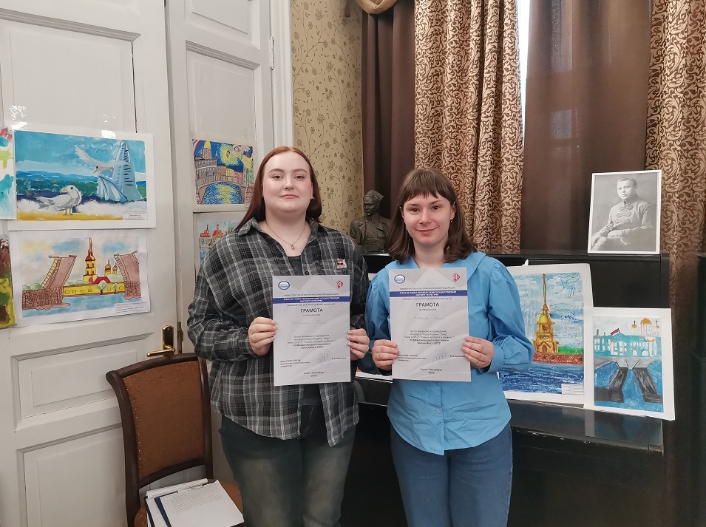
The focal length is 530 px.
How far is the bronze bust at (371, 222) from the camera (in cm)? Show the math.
Edges: (375, 190), (365, 252)
True size ≈ 27.2 cm
Size in pixels = √((375 − 365)² + (252 − 190)²) = 63 px
Distance from the camera = focal length × true size ÷ size in pixels = 530 × 27.2 ÷ 63 = 228.8 cm
